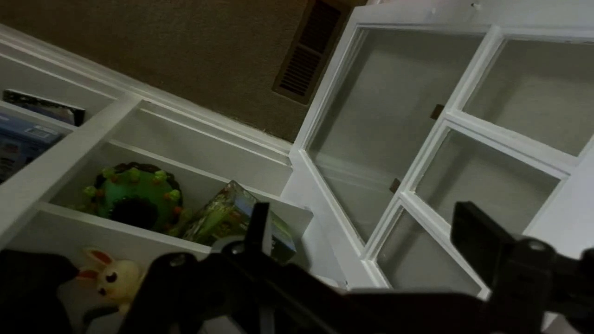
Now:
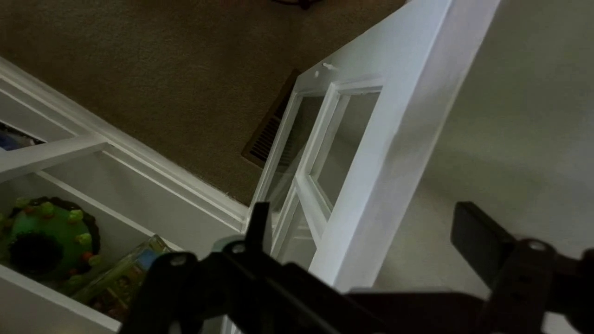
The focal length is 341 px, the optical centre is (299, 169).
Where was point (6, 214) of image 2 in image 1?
[93, 185]
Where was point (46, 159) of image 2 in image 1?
[111, 129]
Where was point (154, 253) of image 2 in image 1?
[242, 197]
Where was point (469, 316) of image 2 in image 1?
on the gripper
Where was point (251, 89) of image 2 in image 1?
[272, 18]
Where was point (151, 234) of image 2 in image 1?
[227, 180]
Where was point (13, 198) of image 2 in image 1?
[94, 170]
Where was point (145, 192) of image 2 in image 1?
[191, 142]
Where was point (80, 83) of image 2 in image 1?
[95, 40]
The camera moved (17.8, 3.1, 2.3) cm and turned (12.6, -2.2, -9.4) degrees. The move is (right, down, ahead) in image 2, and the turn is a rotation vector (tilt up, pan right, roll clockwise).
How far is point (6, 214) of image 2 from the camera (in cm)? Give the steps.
Same point in image 1: (93, 185)
Lens distortion: small
Corrected for the turn = (93, 185) rotated by (-12.6, 2.2, 9.4) degrees = (100, 227)
Parallax in x = 100 - 6 = 94 px
Pixels from centre = 100 - 299 = -199 px
Depth = (focal length · move right - pixels from centre · move ahead) / parallax = (341 · 17.8 - (-199) · 2.3) / 94 = (6069.8 - (-457.7)) / 94 = 6527.5 / 94 = 69.4 cm
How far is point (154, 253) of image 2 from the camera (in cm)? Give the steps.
Same point in image 1: (242, 197)
Lens distortion: small
Corrected for the turn = (242, 197) rotated by (-12.6, 2.2, 9.4) degrees = (243, 265)
Parallax in x = 243 - 154 = 89 px
Pixels from centre = 243 - 299 = -56 px
Depth = (focal length · move right - pixels from centre · move ahead) / parallax = (341 · 17.8 - (-56) · 2.3) / 89 = (6069.8 - (-128.8)) / 89 = 6198.6 / 89 = 69.6 cm
